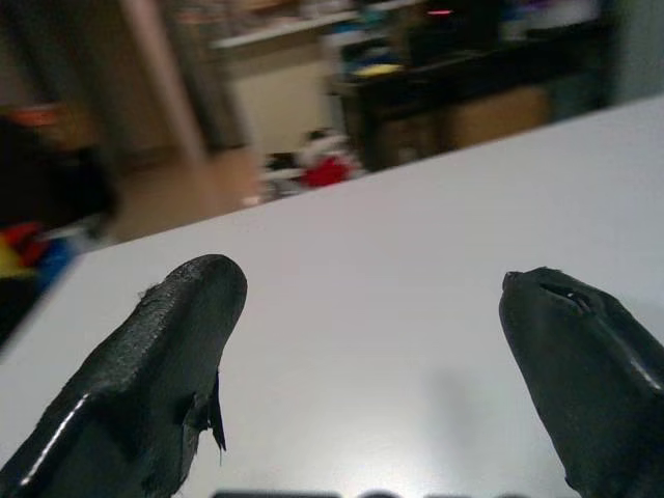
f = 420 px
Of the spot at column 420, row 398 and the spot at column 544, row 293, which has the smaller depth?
The spot at column 544, row 293 is closer to the camera.
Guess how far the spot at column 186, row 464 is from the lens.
It's roughly 74 millimeters from the lens.
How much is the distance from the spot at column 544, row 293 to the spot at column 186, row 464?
Approximately 74 millimeters.
